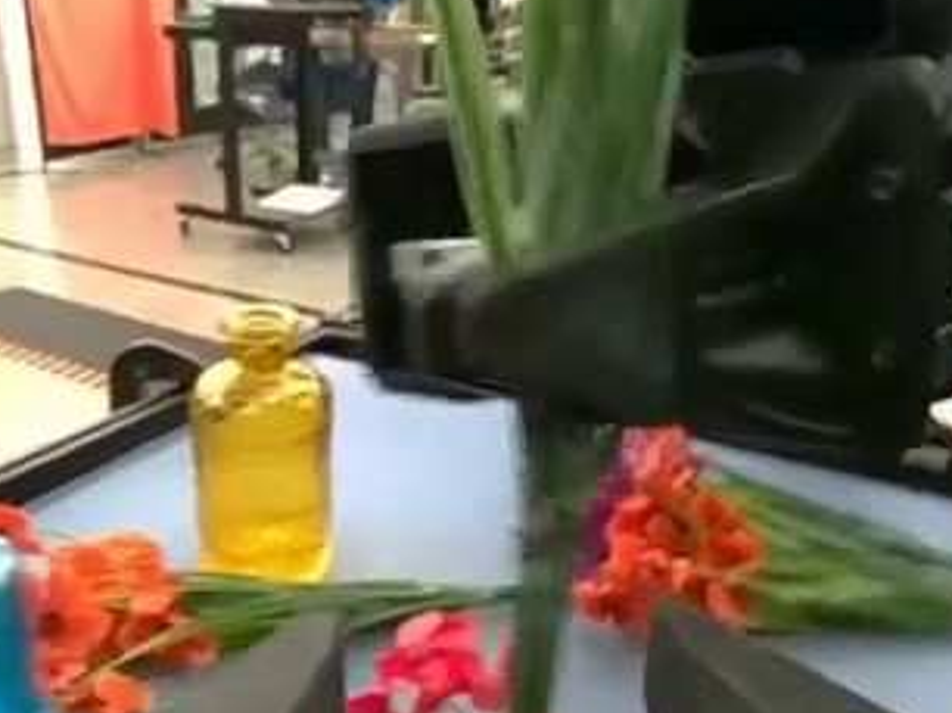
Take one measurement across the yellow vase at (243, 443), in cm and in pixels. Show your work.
Real span ≈ 5.9 cm
Edges: (194, 443), (328, 443)
Apparent span = 328 - 194 = 134 px
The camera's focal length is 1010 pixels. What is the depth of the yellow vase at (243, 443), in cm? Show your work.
Depth = focal length * real span / apparent span = 1010 * 5.9 / 134 = 44.5 cm
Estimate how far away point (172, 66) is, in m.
5.562
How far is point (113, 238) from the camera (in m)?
4.458
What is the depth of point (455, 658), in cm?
34.4
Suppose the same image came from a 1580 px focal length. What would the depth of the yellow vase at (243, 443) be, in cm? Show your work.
Depth = focal length * real span / apparent span = 1580 * 5.9 / 134 = 69.6 cm
